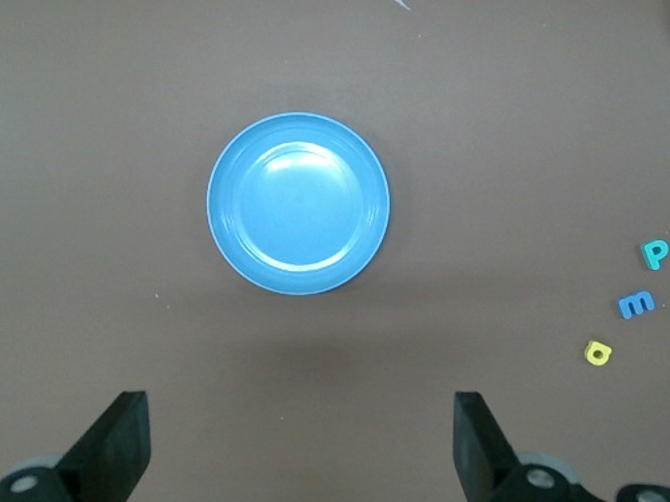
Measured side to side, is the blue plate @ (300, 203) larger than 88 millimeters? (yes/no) Yes
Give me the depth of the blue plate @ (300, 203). 577 millimeters
